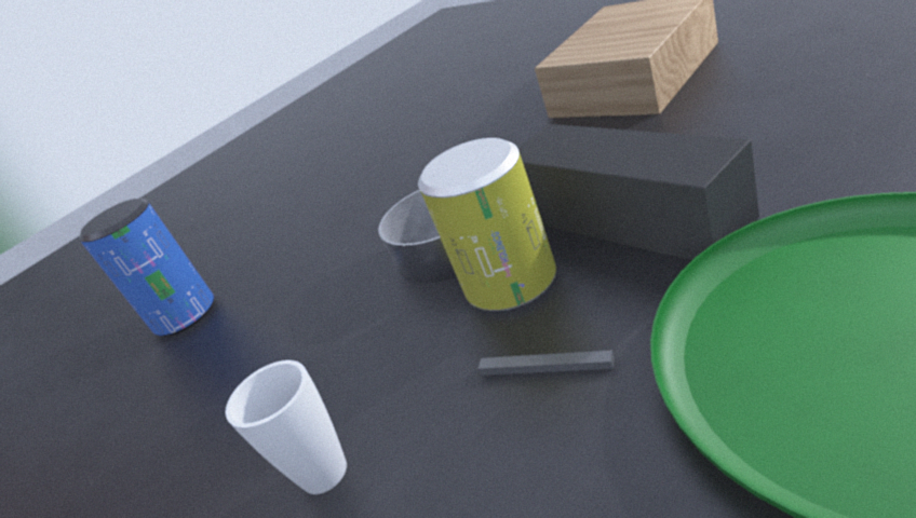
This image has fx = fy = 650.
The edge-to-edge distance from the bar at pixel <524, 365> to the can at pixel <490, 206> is 5.1 centimeters.
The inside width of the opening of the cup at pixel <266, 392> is 4.5 centimeters.
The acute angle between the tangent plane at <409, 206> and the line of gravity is 1°.
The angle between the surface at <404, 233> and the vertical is 2°.
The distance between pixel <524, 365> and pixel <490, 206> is 10.6 centimeters.
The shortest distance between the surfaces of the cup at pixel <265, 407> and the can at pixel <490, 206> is 13.6 centimeters.
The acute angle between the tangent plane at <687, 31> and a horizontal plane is 90°.
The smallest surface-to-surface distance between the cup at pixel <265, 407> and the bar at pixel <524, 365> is 10.1 centimeters.
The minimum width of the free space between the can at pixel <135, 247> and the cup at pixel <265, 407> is 25.7 centimeters.
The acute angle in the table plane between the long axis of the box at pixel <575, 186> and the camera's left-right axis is 46°.
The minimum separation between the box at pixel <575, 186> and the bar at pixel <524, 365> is 10.2 centimeters.
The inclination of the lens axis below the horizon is 32°.
